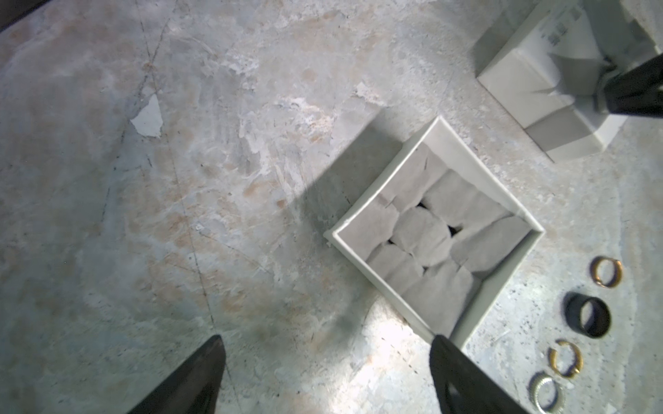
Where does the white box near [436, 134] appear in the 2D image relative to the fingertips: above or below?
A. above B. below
A
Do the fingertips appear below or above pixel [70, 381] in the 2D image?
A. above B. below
A
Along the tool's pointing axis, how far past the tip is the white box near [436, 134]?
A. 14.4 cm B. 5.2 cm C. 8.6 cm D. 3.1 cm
B
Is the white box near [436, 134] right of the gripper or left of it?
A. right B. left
A
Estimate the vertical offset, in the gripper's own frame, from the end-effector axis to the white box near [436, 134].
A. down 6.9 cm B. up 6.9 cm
B
